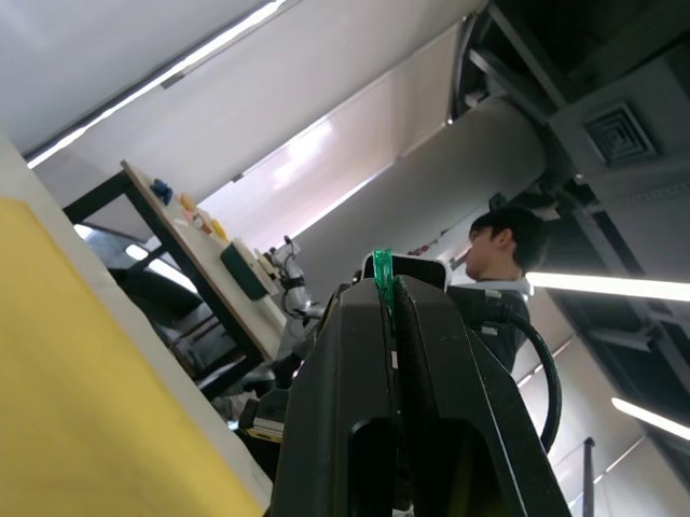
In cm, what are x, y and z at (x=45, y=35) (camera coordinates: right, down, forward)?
(-61.3, -46.2, 88.2)

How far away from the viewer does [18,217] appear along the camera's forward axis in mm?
485

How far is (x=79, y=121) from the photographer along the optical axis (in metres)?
1.168

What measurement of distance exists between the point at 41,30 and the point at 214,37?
48.2 centimetres

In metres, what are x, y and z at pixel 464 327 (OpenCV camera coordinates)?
(0.022, 0.013, 0.073)

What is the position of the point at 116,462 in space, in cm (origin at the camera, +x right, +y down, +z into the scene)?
(-18.1, 17.0, 34.2)

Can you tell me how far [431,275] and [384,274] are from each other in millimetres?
118

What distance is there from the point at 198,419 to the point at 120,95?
3.351 feet

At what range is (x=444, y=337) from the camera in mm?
70

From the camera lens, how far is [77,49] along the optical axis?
37.98 inches

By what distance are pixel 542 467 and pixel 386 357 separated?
2.6 cm

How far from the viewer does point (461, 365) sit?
0.212 ft

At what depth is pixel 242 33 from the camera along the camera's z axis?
1.312m

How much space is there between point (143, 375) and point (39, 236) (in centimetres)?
20.7

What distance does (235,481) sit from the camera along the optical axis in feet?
1.728

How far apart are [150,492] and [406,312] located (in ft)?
1.227

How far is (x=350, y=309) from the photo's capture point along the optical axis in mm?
78

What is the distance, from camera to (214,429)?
58.1 cm
